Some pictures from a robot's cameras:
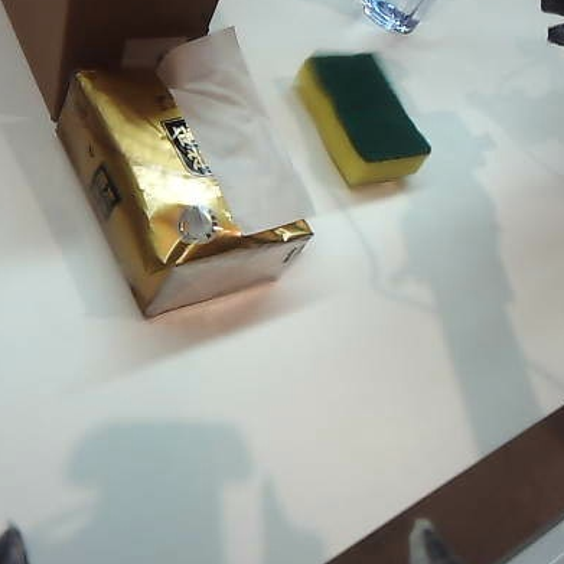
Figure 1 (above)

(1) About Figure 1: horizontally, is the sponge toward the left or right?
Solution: Right.
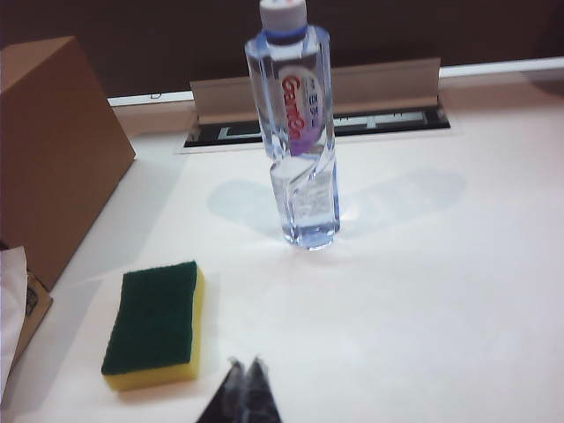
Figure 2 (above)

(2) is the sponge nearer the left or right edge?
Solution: Left.
